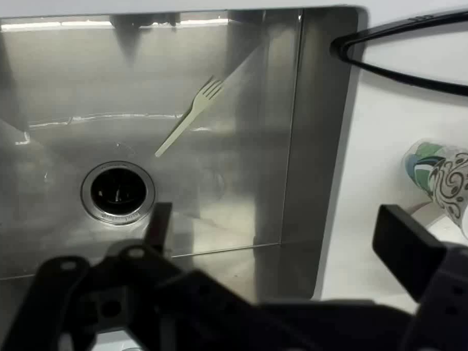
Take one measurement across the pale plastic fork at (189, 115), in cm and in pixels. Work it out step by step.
Actual span ≈ 15.1 cm
Opposite edges: (155, 155), (220, 80)
Span in pixels = √((220 − 155)² + (155 − 80)²) = 99 px
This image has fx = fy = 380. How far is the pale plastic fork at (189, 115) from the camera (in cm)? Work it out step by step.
Distance from the camera = focal length × actual span ÷ span in pixels = 380 × 15.1 ÷ 99 = 58.0 cm
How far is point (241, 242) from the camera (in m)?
0.702
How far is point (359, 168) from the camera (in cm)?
44.8
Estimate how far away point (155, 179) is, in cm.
61.2
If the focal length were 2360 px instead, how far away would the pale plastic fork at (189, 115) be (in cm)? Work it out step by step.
Distance from the camera = focal length × actual span ÷ span in pixels = 2360 × 15.1 ÷ 99 = 360.0 cm
